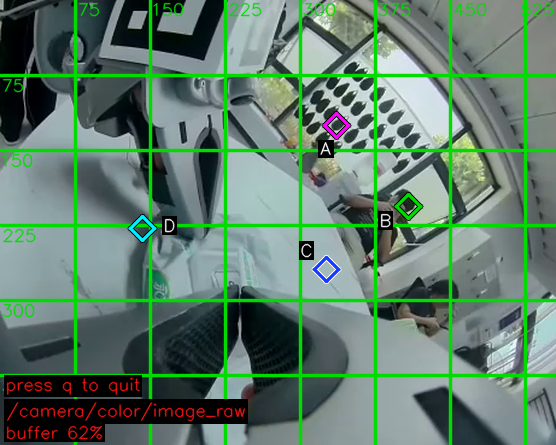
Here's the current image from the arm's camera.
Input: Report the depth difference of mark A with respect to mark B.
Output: about 0.76 m
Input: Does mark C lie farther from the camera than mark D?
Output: yes
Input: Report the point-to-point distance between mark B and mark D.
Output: about 1.90 m
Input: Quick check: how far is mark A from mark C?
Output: about 2.43 m
